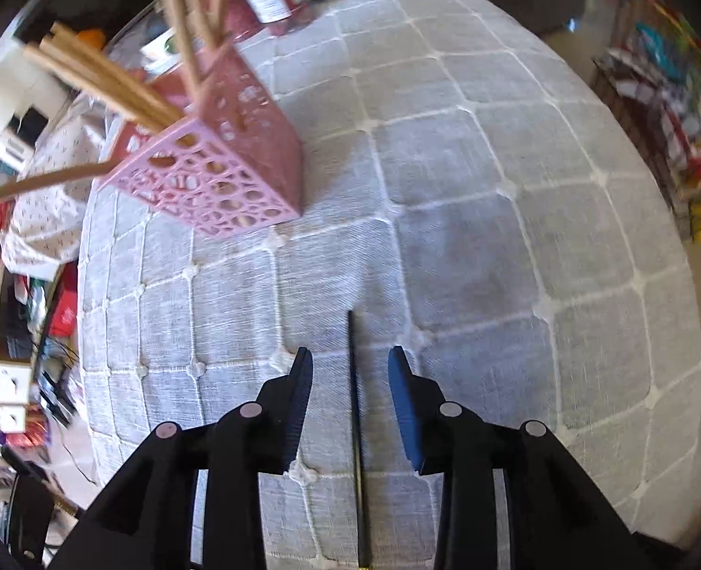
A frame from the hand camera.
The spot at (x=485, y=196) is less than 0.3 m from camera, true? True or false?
True

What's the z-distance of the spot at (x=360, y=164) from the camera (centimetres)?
The camera is 17 cm from the spot at (x=360, y=164).

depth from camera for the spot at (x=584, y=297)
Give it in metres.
Approximately 0.12 m.

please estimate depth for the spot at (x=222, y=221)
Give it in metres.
The depth is 0.16 m.

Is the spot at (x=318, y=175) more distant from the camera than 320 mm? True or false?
False

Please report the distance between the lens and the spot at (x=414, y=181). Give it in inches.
It's about 6 in away.

